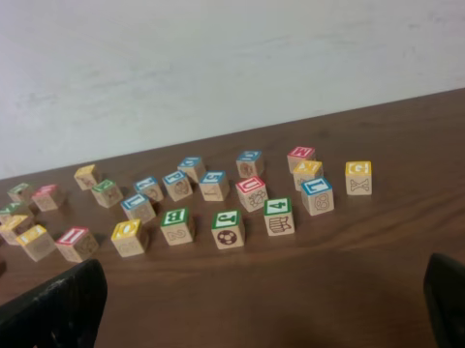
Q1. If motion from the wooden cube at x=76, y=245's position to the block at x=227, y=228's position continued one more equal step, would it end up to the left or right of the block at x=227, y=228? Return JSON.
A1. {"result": "right"}

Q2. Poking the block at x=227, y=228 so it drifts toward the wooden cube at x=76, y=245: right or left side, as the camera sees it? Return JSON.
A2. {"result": "right"}

